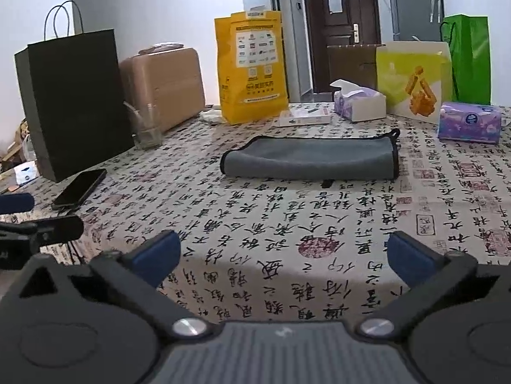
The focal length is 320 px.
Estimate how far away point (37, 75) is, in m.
0.52
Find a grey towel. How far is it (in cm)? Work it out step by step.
Location: (354, 165)
Edges: (222, 157), (398, 154)
Size in the image = √((398 - 222)² + (157 - 154)²) = 176 px
Actual size ≈ 28.8 cm
Depth = focal length · actual size / size in the image = 320 · 28.8 / 176 = 52.4 cm
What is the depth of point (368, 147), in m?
0.58
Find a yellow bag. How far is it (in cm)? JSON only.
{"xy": [252, 77], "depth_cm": 84.0}
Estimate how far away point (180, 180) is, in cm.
54.5
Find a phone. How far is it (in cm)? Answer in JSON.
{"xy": [80, 188], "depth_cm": 53.2}
